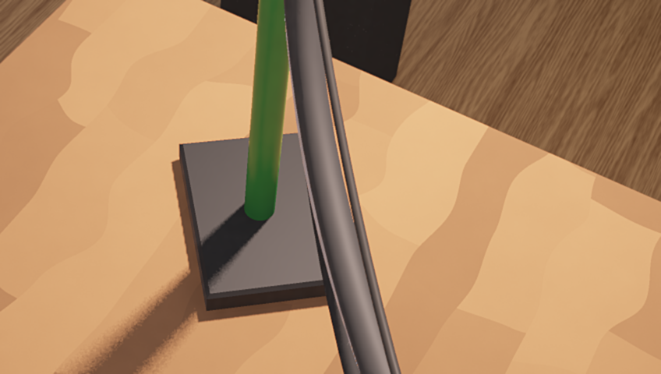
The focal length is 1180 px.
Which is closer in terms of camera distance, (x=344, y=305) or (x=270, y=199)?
(x=344, y=305)

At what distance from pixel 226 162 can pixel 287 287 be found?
8.9cm

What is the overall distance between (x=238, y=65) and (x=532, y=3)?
1543 mm

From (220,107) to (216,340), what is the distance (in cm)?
16.2

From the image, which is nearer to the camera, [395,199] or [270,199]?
[270,199]

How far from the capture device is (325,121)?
469 mm

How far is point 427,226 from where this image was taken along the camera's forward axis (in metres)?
0.668

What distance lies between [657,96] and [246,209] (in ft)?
5.140

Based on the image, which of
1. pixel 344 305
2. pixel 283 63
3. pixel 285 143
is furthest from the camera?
pixel 285 143

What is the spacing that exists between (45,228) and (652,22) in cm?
175.2

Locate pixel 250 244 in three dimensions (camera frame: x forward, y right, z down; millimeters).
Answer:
(629, -43, 30)

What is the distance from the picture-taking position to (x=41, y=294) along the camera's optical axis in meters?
0.614

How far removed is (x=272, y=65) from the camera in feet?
1.797

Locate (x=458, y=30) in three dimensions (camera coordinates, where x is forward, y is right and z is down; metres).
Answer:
(2.123, 0.230, -0.281)

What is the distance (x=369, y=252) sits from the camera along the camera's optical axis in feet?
1.352

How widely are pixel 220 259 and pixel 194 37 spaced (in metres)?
0.183

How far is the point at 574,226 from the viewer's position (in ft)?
2.226

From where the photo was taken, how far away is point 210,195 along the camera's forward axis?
647mm

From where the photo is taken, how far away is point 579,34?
7.050 ft

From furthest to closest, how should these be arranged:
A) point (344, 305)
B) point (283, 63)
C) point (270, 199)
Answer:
point (270, 199)
point (283, 63)
point (344, 305)

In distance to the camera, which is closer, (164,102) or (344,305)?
(344,305)

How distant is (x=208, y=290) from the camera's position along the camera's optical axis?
0.609 metres

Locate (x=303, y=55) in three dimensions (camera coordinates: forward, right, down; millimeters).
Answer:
(473, -11, -53)
